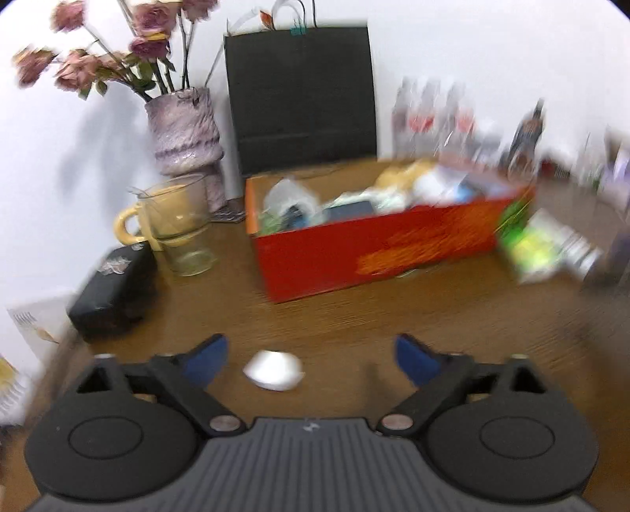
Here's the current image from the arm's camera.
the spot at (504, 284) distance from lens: 9.8 in
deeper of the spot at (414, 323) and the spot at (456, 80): the spot at (456, 80)
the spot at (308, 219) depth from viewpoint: 13.1 in
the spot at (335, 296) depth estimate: 10.7 in
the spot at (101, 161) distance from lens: 20.4 in
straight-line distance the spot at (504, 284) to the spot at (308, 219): 8.8 in
